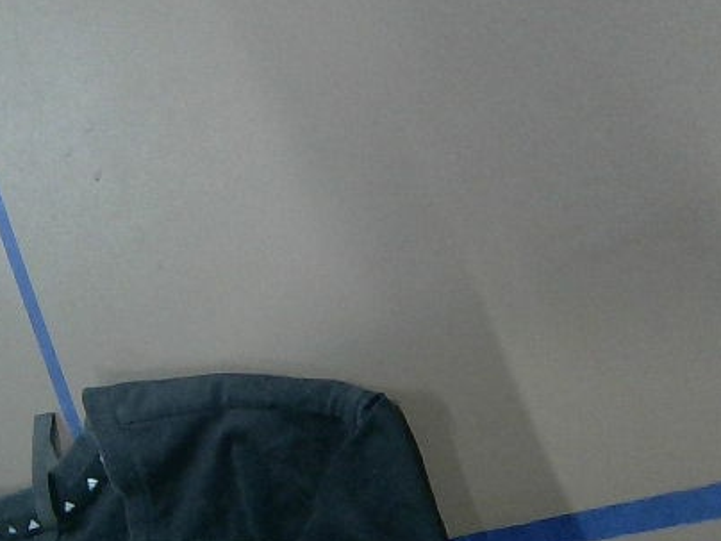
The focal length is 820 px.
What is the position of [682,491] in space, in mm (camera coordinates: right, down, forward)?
(92, 63, 235)

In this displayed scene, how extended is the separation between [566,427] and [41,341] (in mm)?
258

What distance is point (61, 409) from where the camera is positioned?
0.393 meters

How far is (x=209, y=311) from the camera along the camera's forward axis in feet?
1.075

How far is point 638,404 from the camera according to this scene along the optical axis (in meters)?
0.239

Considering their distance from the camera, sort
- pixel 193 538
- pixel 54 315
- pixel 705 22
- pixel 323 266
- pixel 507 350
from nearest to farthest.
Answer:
pixel 705 22, pixel 507 350, pixel 323 266, pixel 193 538, pixel 54 315

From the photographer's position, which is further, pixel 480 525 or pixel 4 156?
pixel 4 156

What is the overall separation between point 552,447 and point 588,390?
0.074 feet

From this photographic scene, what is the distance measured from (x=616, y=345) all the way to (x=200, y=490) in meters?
0.185

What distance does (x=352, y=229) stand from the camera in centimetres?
28.7

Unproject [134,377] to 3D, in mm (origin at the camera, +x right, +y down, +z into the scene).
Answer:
(-99, 47, 361)

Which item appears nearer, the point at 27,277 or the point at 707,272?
the point at 707,272

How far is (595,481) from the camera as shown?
249 mm

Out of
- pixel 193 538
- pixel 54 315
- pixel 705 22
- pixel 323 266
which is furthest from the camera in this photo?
pixel 54 315

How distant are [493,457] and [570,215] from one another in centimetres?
8.3

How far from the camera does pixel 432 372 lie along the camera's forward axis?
275mm

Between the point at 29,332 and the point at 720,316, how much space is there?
312mm

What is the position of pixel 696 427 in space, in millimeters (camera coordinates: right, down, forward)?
(94, 44, 231)

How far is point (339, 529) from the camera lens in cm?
30.0

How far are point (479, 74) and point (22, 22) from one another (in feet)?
0.750

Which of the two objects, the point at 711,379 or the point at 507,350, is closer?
the point at 711,379

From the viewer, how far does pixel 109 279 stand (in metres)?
0.360

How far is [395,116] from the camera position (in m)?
0.272
